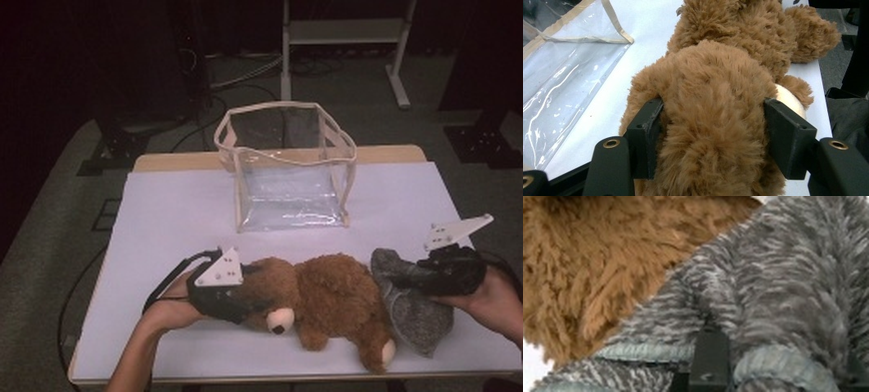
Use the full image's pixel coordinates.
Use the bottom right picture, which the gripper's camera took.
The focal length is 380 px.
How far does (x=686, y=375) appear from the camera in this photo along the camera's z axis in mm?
89

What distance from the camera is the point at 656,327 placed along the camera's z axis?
10.1 cm

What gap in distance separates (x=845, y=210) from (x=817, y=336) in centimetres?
4.3

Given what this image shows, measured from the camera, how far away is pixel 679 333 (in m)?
0.098

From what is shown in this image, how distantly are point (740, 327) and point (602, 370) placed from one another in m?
0.035

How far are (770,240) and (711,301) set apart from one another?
2.2 cm

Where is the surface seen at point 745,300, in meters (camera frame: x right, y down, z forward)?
(0.012, 0.002, 0.093)

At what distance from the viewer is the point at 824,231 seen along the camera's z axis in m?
0.095

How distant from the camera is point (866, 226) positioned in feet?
0.330

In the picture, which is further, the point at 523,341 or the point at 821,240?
the point at 523,341

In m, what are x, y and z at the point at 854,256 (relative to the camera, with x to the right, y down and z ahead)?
(0.042, -0.010, 0.099)

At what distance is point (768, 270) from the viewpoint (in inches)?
3.68

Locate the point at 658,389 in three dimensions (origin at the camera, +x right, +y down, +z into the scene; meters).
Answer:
(-0.009, 0.023, 0.090)

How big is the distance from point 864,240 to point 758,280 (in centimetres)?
3.2

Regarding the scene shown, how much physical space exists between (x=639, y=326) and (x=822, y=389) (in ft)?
0.174

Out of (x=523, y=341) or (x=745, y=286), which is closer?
(x=745, y=286)

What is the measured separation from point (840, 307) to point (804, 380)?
0.025 metres

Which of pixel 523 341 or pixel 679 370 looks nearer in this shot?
pixel 679 370

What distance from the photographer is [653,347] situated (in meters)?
0.096

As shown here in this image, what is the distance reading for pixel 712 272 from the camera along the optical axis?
10.7 cm

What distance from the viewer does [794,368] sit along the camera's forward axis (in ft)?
0.231
